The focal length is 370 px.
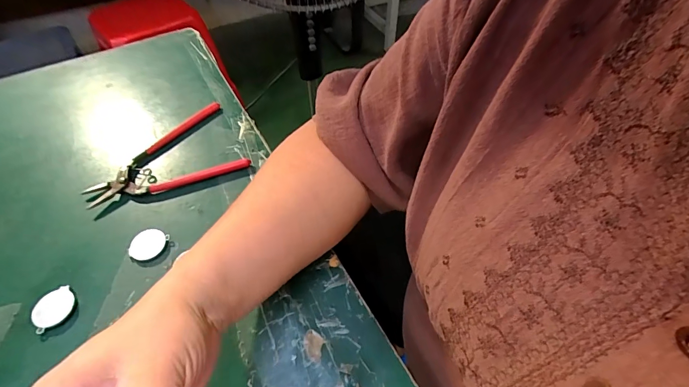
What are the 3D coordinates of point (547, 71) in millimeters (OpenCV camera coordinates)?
(98, -59, 178)

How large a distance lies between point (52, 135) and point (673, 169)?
1.743ft

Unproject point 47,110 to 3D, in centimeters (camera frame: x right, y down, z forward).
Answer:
(-35.8, -10.0, 44.4)

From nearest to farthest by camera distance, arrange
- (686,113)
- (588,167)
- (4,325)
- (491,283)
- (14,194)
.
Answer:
1. (686,113)
2. (588,167)
3. (491,283)
4. (4,325)
5. (14,194)

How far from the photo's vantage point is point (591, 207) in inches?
6.59

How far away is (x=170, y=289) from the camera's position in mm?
201

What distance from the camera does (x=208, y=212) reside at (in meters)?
0.343

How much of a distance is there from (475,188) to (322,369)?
0.159 metres

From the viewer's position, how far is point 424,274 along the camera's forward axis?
0.824 ft

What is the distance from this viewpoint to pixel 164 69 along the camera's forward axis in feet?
1.619

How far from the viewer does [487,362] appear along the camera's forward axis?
200mm

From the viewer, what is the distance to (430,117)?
24.4 cm

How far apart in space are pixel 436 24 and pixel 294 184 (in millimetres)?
144

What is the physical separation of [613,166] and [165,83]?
47.9 cm

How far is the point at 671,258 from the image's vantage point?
145mm

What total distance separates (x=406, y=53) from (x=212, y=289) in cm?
19.5

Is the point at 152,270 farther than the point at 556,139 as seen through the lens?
Yes

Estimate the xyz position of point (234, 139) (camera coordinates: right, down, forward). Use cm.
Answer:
(-12.0, -6.0, 40.5)

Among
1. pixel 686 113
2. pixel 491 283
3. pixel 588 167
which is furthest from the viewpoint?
pixel 491 283

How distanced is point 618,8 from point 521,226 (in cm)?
10.5

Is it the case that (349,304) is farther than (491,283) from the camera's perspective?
Yes

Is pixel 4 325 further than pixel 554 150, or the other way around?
pixel 4 325

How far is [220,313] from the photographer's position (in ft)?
0.713
